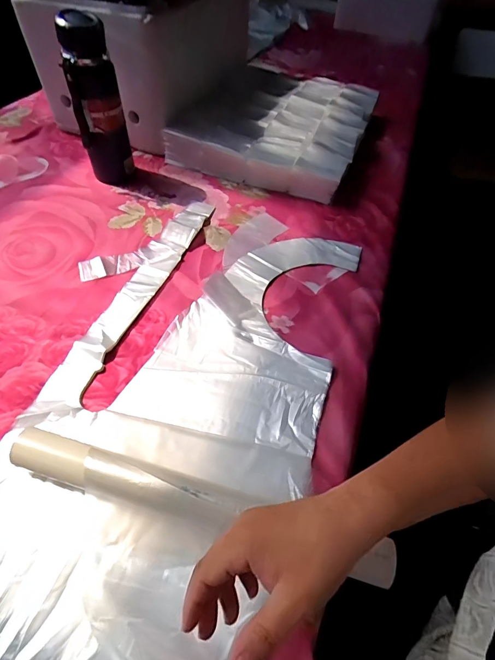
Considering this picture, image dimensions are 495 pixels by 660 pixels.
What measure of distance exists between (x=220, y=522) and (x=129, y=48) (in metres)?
0.70

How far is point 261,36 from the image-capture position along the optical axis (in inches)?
46.73

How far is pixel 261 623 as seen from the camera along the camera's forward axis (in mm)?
213

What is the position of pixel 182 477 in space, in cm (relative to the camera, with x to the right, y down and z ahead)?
(-6.1, 13.7, 33.9)

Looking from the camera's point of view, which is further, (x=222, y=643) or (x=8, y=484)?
(x=8, y=484)

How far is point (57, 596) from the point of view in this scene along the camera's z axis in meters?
0.30

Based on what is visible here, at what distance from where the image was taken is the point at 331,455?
39.5cm

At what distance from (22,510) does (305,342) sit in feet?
1.16

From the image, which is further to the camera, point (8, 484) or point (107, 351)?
point (107, 351)

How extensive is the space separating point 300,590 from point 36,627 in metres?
0.23

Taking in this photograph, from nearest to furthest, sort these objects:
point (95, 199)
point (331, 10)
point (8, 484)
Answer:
point (8, 484) → point (95, 199) → point (331, 10)

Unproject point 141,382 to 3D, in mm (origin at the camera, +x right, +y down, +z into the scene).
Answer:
(-126, 62, 431)

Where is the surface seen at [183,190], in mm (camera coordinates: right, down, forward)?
(-119, -259, 675)

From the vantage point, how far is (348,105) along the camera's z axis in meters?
0.77

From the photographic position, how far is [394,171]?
75.4cm

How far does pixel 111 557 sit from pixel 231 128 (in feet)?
2.30

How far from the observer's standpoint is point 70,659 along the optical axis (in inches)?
11.08

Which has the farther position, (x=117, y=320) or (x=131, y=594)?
(x=117, y=320)

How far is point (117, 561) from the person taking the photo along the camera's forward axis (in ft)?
1.04

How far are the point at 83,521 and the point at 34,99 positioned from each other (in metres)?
0.93

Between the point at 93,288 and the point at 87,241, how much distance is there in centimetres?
10.2

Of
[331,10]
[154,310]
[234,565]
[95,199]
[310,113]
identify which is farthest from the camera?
[331,10]

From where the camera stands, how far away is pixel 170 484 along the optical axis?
32.9cm
